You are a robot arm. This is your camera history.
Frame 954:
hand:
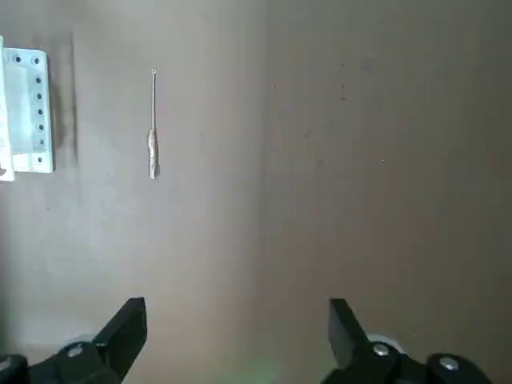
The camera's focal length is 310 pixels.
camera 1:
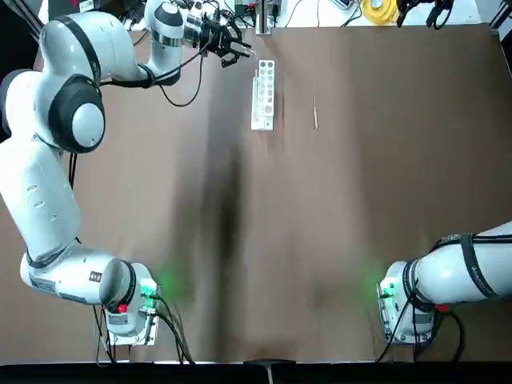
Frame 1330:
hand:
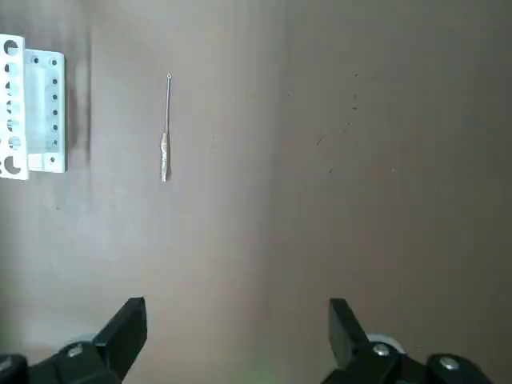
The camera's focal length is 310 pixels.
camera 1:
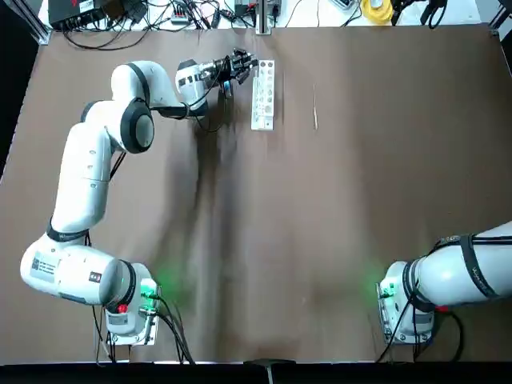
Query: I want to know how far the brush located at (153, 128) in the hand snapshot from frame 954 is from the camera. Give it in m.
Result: 0.567 m
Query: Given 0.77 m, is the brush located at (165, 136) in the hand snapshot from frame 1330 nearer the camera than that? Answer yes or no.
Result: yes
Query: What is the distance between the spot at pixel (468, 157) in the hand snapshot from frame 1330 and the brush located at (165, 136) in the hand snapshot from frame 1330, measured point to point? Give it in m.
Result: 0.552 m
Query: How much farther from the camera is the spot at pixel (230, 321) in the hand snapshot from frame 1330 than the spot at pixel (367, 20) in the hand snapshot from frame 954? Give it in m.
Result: 0.122 m
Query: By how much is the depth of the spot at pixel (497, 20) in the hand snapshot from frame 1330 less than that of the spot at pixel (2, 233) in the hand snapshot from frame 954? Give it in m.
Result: 0.114 m
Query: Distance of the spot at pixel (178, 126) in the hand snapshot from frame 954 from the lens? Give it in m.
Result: 0.565 m
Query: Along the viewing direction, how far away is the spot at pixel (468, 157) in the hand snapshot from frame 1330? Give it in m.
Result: 0.552 m
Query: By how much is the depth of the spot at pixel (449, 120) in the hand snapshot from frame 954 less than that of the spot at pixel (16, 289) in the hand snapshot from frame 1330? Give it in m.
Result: 0.111 m
